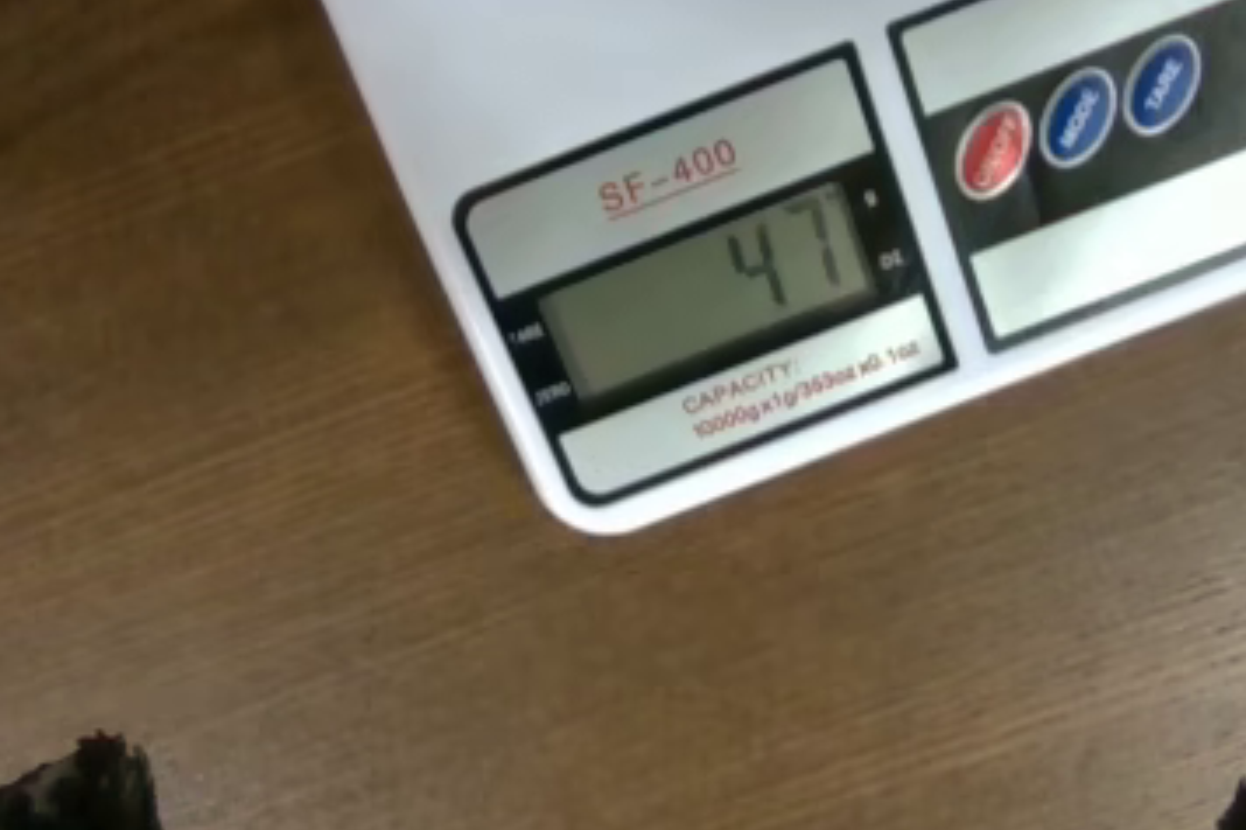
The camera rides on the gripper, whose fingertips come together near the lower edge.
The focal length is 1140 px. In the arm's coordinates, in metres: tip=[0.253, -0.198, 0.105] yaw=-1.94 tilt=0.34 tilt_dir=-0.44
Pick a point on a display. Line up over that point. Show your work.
Display: at (757, 274)
Spot straight below the gripper: (690, 532)
Error right in the picture ≈ 0.011 m
Error up in the picture ≈ 0.047 m
Picture right, in the arm's axes = (cos(yaw), sin(yaw)) = (cos(-1.94), sin(-1.94)) = (-0.361, -0.933)
Picture up, in the arm's axes = (-sin(yaw), cos(yaw)) = (0.933, -0.361)
Move = error right * picture right + error up * picture up = 0.011 * (-0.361, -0.933) + 0.047 * (0.933, -0.361) = (0.040, -0.027) m
New position = tip + move = (0.253, -0.198) + (0.040, -0.027) = (0.293, -0.225) m
Length of the move = sqrt(0.040^2 + (-0.027)^2) = 0.048 m
Lined up to begin with (within 0.02 m)? 0.048 >= 0.02, so no
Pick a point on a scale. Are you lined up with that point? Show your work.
Scale: at (866, 85)
Spot straight below the gripper: (690, 532)
Error right in the picture ≈ 0.027 m
Error up in the picture ≈ 0.077 m
Picture right, in the arm's axes = (cos(yaw), sin(yaw)) = (cos(-1.94), sin(-1.94)) = (-0.361, -0.933)
Picture up, in the arm's axes = (-sin(yaw), cos(yaw)) = (0.933, -0.361)
Move = error right * picture right + error up * picture up = 0.027 * (-0.361, -0.933) + 0.077 * (0.933, -0.361) = (0.062, -0.053) m
New position = tip + move = (0.253, -0.198) + (0.062, -0.053) = (0.315, -0.251) m
Length of the move = sqrt(0.062^2 + (-0.053)^2) = 0.082 m
Lined up (within 0.02 m)? 0.082 >= 0.02, so no
